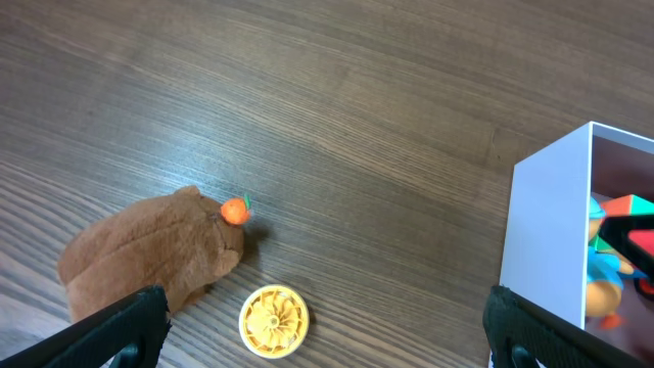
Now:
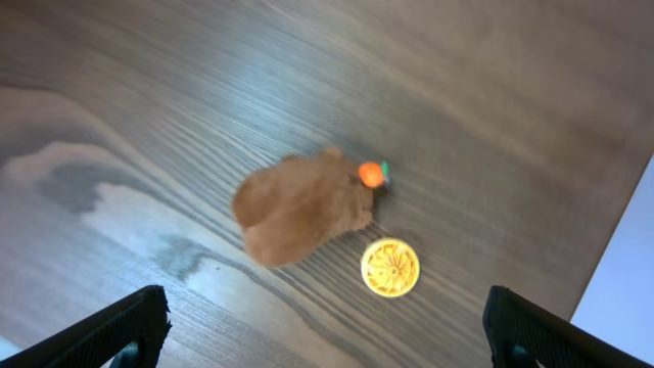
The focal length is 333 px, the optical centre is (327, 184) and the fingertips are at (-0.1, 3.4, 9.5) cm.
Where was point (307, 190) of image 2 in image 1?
[144, 225]
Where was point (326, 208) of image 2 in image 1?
[170, 245]
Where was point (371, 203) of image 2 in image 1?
[238, 243]
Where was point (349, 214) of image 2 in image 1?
[205, 252]
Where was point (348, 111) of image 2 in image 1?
[220, 158]
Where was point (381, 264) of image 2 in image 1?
[261, 316]
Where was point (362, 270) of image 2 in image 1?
[240, 329]
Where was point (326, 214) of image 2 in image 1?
[170, 252]
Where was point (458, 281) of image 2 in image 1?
[361, 327]
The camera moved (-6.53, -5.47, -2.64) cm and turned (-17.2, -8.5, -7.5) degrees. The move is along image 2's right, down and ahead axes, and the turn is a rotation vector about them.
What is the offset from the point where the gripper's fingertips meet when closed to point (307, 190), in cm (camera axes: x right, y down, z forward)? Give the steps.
In image 1: (144, 225)
Lens distortion: small
With the camera's turn undone = (144, 225) rotated by (17.2, 8.5, 7.5) degrees = (204, 105)
Disparity in x = 204 - 307 = -103 px
Pixels from centre = 204 - 327 = -123 px
Depth = (focal length * move right - pixels from centre * move ahead) / disparity = (333 * (-6.53) - (-123) * (-2.64)) / (-103) = (-2174.49 - 324.72) / (-103) = -2499.21 / (-103) = 24.3 cm
Right of the camera = (x - centre x) * depth / focal length = (307 - 327) * 24.3 / 333 = -1.5 cm
Down from the camera = (y - centre y) * depth / focal length = (190 - 184) * 24.3 / 333 = 0.4 cm
Offset = (right, down, depth) - fingertips = (-1.5, 0.4, 24.3) - (-0.1, 3.4, 9.5) = (-1.4, -3.0, 14.8) cm
Between the fingers? no
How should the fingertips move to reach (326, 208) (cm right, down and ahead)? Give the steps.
In image 1: (170, 245)
Lens distortion: small
With the camera's turn undone = (170, 245) rotated by (17.2, 8.5, 7.5) degrees = (227, 127)
Disparity in x = 227 - 326 = -99 px
Pixels from centre = 227 - 327 = -100 px
Depth = (focal length * move right - pixels from centre * move ahead) / disparity = (333 * (-6.53) - (-100) * (-2.64)) / (-99) = (-2174.49 - 264) / (-99) = -2438.49 / (-99) = 24.6 cm
Right of the camera = (x - centre x) * depth / focal length = (326 - 327) * 24.6 / 333 = -0.1 cm
Down from the camera = (y - centre y) * depth / focal length = (208 - 184) * 24.6 / 333 = 1.8 cm
Offset = (right, down, depth) - fingertips = (-0.1, 1.8, 24.6) - (-0.1, 3.4, 9.5) = (0.0, -1.6, 15.1) cm
Between the fingers? no
